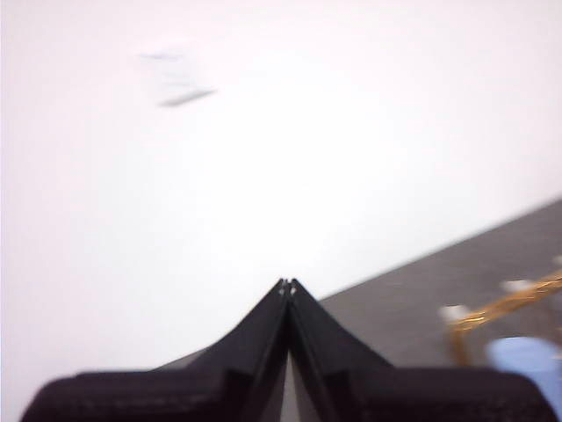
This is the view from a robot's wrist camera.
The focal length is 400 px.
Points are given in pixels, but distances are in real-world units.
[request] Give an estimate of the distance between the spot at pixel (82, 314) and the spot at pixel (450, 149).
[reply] 31.4 inches
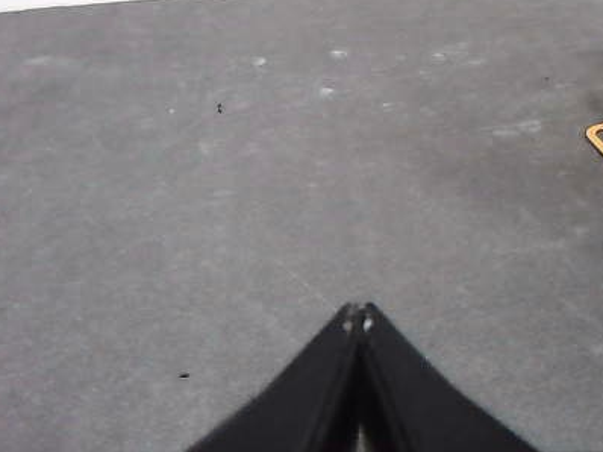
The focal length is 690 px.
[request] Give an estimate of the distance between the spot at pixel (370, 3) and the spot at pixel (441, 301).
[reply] 14.9 inches
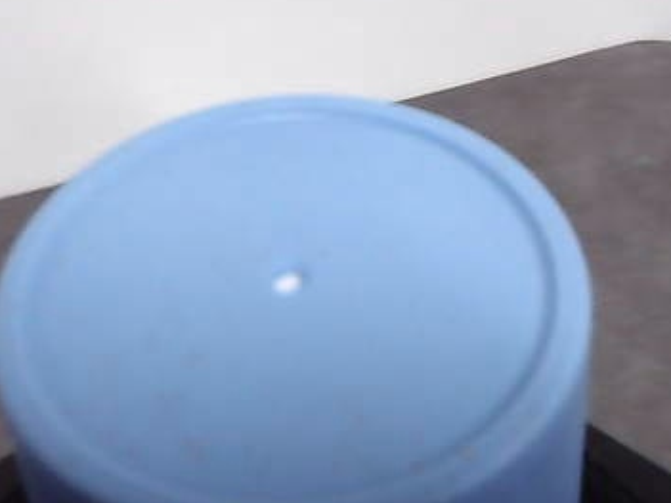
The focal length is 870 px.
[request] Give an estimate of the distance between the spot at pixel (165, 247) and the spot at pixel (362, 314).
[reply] 0.8 inches
